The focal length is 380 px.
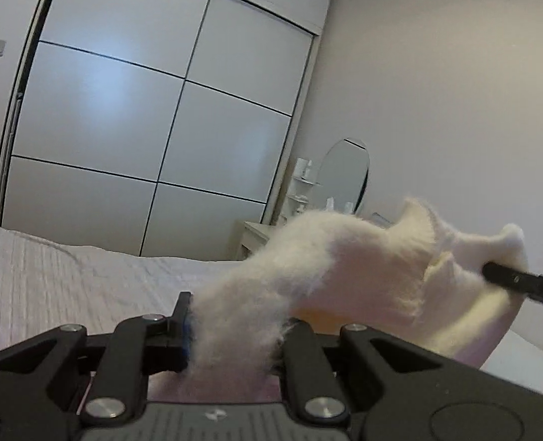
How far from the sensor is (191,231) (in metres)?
2.258

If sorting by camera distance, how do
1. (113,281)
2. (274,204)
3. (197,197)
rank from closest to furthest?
(113,281)
(197,197)
(274,204)

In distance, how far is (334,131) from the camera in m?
2.121

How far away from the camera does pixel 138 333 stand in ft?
0.294

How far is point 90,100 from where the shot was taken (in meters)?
1.698

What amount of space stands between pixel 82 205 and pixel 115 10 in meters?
1.075

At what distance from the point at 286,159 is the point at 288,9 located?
969 millimetres

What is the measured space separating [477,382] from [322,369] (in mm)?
35

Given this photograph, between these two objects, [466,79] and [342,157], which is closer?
[466,79]

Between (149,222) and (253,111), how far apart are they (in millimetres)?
907

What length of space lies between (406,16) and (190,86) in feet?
4.206

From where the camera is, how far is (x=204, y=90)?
1998 mm

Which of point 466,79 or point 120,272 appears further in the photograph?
point 466,79

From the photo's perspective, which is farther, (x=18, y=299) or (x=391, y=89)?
(x=391, y=89)

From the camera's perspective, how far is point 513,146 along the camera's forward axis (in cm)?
131.2

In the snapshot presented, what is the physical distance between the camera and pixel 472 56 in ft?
4.797

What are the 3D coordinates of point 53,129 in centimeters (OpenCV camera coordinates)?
(-110.2, -46.6, 164.6)

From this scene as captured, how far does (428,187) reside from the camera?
5.337 feet

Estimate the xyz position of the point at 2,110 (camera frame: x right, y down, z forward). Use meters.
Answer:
(-1.314, -0.551, 1.453)

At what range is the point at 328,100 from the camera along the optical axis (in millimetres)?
2176

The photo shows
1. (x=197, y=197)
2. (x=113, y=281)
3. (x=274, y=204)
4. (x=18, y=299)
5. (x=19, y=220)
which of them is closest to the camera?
(x=18, y=299)

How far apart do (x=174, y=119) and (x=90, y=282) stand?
1.265m

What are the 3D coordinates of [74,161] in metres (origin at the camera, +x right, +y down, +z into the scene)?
(-1.026, -0.311, 1.762)
